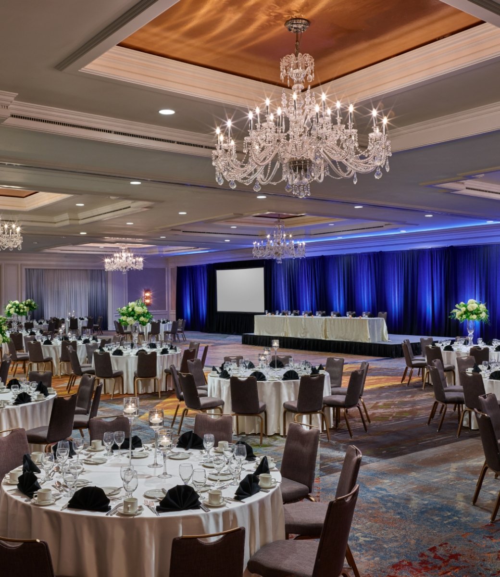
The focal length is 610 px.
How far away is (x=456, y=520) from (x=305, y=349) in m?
13.3

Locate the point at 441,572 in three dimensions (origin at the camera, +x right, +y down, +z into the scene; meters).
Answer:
(1.20, 1.77, 3.80)

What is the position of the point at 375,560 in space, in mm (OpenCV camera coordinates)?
(822, 1781, 3982)

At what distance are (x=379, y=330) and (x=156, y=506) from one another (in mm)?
14152

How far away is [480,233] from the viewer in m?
15.9

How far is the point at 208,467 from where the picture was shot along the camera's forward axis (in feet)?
12.2

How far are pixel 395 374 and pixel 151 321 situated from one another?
962 centimetres

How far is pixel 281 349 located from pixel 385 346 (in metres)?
3.61

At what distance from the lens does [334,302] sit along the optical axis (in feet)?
69.0

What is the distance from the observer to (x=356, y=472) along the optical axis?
3.36 metres

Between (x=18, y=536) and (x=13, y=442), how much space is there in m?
1.19

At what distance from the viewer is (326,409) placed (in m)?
7.91

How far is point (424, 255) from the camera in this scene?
18312 millimetres

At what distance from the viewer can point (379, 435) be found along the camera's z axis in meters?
7.39

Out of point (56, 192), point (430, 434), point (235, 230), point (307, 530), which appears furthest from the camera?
point (235, 230)

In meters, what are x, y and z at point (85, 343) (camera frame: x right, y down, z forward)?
(-3.47, 1.16, 12.84)

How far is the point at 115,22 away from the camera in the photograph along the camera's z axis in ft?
12.0

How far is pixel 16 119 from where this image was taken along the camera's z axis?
521 centimetres

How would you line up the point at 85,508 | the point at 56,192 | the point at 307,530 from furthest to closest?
the point at 56,192
the point at 307,530
the point at 85,508

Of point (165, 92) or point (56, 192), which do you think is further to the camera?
point (56, 192)

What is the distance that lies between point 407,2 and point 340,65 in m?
1.12

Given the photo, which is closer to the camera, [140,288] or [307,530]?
[307,530]

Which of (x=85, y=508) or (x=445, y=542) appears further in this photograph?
(x=445, y=542)
